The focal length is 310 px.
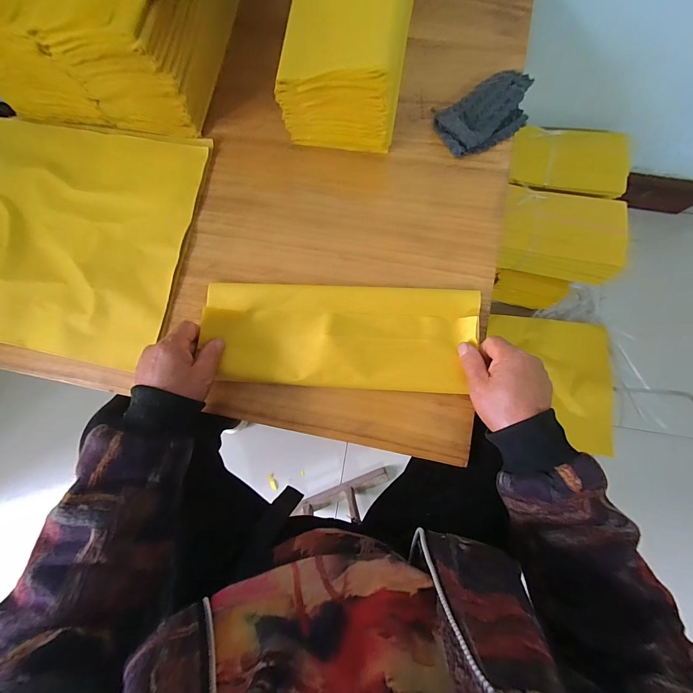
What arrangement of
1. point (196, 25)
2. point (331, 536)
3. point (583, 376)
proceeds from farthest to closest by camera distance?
point (583, 376) > point (196, 25) > point (331, 536)

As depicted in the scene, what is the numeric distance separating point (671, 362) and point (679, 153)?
23.72 inches

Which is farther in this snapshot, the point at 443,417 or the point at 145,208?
the point at 145,208

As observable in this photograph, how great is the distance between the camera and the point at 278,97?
0.35 m

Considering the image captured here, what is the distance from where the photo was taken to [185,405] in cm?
29.7

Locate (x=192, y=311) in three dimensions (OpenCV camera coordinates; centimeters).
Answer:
(-19.1, -4.3, 39.1)

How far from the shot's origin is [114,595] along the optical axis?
244 mm

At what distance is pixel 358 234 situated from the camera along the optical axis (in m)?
0.39

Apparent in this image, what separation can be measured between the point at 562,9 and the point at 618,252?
69.0 centimetres

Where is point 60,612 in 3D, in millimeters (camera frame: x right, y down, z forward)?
(-207, 192, 227)

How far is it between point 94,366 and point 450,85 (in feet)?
1.88

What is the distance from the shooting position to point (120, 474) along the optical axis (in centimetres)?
26.2

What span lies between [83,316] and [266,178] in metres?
0.28

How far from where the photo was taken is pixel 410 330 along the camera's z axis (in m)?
0.36

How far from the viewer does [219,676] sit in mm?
181

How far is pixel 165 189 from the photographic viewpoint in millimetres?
397

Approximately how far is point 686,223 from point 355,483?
115.1 cm

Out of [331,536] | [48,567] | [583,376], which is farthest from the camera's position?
[583,376]

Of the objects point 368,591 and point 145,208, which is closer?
point 368,591

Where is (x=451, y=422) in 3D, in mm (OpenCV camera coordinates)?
(116, 85, 348)

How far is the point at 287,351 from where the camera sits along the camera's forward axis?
1.155ft

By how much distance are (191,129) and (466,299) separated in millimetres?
416

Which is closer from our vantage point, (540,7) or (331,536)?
(331,536)
